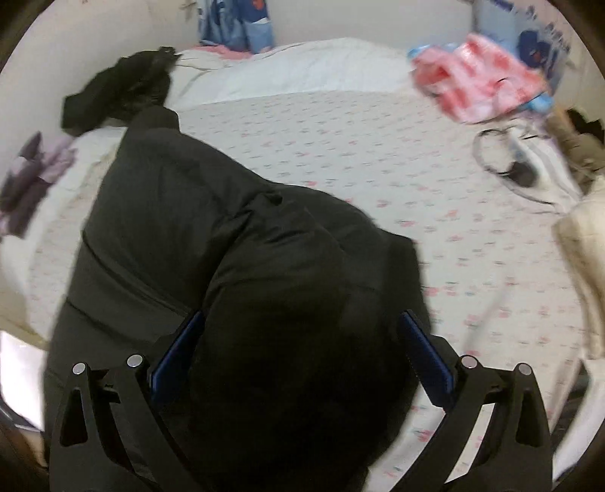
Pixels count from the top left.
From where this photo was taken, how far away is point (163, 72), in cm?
approximately 53.4 cm

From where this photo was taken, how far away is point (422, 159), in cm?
approximately 29.5 cm

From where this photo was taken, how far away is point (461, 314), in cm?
approximately 17.8 cm

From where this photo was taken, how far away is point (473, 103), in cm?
approximately 36.3 cm

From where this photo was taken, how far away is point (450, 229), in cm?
approximately 22.9 cm

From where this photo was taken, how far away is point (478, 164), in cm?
approximately 29.7 cm

